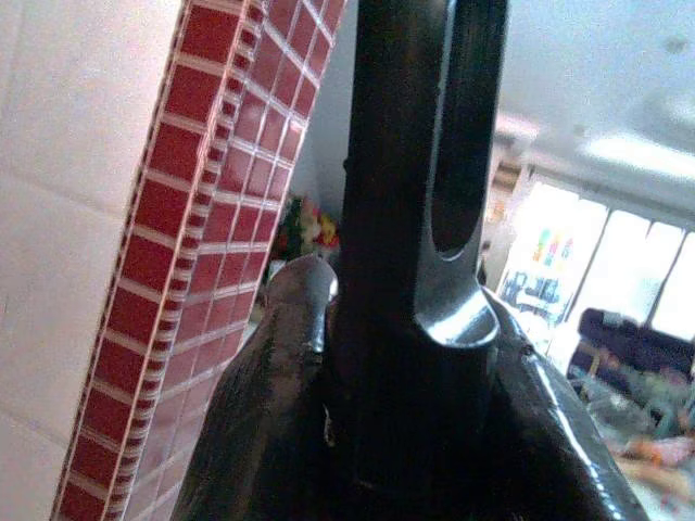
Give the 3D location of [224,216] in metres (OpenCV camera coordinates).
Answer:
(-0.120, -0.038, 0.417)

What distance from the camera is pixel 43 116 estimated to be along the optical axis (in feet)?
1.531

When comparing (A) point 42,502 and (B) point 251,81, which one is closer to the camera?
(B) point 251,81

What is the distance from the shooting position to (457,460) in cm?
5.8

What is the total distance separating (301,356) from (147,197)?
39.6 centimetres

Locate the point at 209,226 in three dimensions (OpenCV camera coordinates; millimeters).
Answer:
(-130, -28, 404)

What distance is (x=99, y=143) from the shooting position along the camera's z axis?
445mm

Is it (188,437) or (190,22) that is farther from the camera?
(188,437)

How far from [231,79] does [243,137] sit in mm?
51

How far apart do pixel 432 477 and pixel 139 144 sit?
450 mm

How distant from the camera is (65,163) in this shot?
462mm

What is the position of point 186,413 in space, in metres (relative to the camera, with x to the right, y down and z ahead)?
(-0.178, 0.168, 0.473)

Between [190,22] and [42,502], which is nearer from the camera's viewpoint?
[190,22]

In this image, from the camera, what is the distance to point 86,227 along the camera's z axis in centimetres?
45.7

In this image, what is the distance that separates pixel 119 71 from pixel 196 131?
0.126 metres

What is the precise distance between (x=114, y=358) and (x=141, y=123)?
0.231m

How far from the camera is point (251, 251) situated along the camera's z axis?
1.581 feet

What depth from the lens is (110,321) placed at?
431 mm

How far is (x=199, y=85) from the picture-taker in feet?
1.228

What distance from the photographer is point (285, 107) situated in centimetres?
44.6

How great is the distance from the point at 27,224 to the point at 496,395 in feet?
1.873
